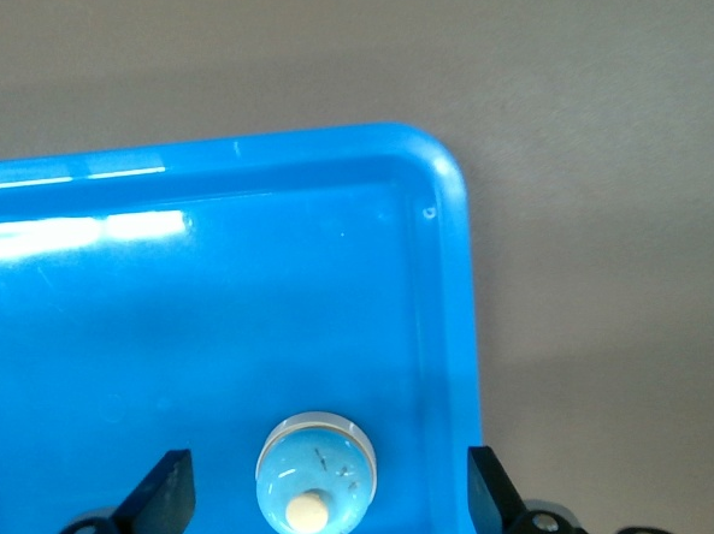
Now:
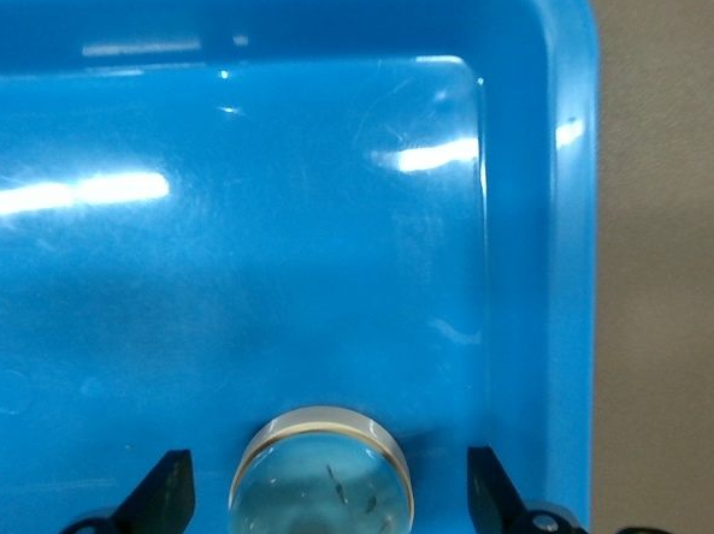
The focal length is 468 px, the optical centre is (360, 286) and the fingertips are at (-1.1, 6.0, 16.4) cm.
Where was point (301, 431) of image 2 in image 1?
[300, 427]
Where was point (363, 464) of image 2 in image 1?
[338, 447]
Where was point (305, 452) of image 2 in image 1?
[302, 441]
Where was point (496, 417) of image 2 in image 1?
[424, 403]
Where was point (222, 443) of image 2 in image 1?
[249, 438]
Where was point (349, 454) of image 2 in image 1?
[330, 441]
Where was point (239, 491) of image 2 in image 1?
[262, 468]
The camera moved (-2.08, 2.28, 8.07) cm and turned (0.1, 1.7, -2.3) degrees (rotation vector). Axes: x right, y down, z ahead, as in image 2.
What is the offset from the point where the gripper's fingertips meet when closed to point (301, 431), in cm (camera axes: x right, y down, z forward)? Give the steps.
Match in image 1: (300, 427)
Lens distortion: small
Without the rotation = (300, 427) rotated by (-0.1, -1.7, 2.3) degrees = (280, 426)
Disparity in x = 280 - 301 = -21 px
Pixels from centre = 280 - 360 = -80 px
Depth = (focal length * move right - pixels from centre * move ahead) / disparity = (468 * (-2.08) - (-80) * 8.07) / (-21) = (-973.44 - (-645.6)) / (-21) = -327.84 / (-21) = 15.6 cm
Right of the camera = (x - centre x) * depth / focal length = (301 - 360) * 15.6 / 468 = -2.0 cm
Down from the camera = (y - centre y) * depth / focal length = (431 - 286) * 15.6 / 468 = 4.8 cm
Offset = (right, down, depth) - fingertips = (-2.0, 4.8, 15.6) - (-1.1, 6.0, 16.4) = (-0.9, -1.2, -0.8) cm
Between the fingers? maybe
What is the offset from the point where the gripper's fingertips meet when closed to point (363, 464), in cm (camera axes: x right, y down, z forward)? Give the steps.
Match in image 1: (338, 447)
Lens distortion: small
Without the rotation = (338, 447) rotated by (-0.1, -1.7, 2.3) degrees = (318, 447)
Disparity in x = 318 - 363 = -45 px
Pixels from centre = 318 - 360 = -42 px
Depth = (focal length * move right - pixels from centre * move ahead) / disparity = (468 * (-2.08) - (-42) * 8.07) / (-45) = (-973.44 - (-338.94)) / (-45) = -634.5 / (-45) = 14.1 cm
Right of the camera = (x - centre x) * depth / focal length = (363 - 360) * 14.1 / 468 = 0.1 cm
Down from the camera = (y - centre y) * depth / focal length = (464 - 286) * 14.1 / 468 = 5.4 cm
Offset = (right, down, depth) - fingertips = (0.1, 5.4, 14.1) - (-1.1, 6.0, 16.4) = (1.2, -0.6, -2.3) cm
Between the fingers? yes
